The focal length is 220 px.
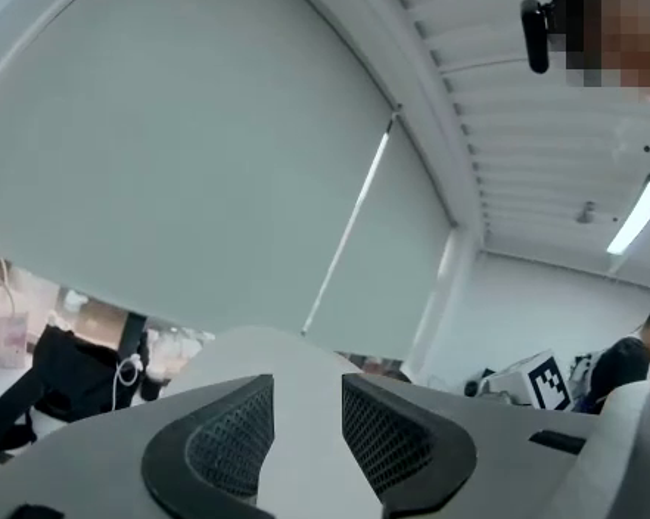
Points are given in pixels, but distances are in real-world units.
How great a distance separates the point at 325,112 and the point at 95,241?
1.166 m

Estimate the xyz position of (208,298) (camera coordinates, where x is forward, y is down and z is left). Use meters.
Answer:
(0.822, 0.158, 0.470)

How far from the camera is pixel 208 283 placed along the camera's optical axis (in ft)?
2.676

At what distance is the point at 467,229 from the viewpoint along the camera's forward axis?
8.125 feet

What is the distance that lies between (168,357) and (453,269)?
2778 millimetres

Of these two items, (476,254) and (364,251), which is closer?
(364,251)

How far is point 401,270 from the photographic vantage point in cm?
185.3

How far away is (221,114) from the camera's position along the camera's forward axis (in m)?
0.727

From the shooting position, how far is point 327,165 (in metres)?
1.138

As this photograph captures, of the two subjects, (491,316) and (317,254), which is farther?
(491,316)

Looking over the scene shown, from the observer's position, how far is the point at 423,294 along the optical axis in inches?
90.31

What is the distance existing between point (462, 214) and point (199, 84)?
2674 millimetres

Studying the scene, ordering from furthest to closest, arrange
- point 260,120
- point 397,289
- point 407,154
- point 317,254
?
point 397,289, point 407,154, point 317,254, point 260,120

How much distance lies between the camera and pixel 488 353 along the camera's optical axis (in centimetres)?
250.5

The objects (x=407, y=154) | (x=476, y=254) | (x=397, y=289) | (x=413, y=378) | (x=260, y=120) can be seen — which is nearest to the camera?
(x=260, y=120)

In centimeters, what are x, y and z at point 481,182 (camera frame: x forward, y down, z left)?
(214.3, -84.1, -170.3)

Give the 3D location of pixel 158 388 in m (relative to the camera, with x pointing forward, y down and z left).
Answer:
(0.669, 0.518, 0.656)

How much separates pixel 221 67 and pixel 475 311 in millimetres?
3583

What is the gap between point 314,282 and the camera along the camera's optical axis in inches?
47.63

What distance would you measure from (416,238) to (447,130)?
0.932 metres

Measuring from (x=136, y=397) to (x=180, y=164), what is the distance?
0.926 m

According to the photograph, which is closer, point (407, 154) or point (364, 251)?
point (364, 251)

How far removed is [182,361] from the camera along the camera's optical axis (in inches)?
38.10
